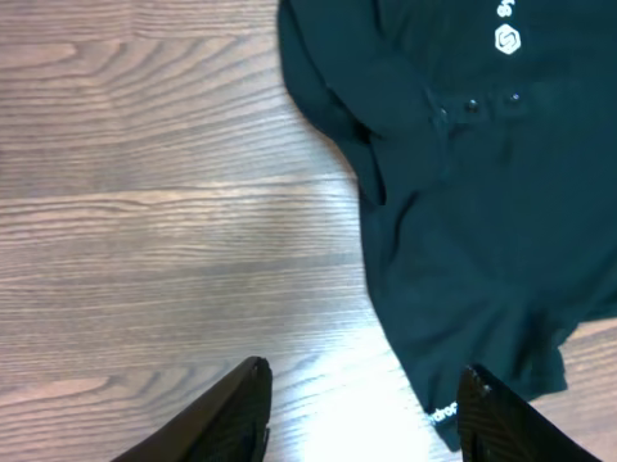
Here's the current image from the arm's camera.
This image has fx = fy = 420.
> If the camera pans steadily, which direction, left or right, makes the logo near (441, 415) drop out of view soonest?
left
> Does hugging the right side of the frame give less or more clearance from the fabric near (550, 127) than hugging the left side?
less
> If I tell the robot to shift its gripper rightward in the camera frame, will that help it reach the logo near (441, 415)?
yes
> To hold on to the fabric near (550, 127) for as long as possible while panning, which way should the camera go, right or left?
right
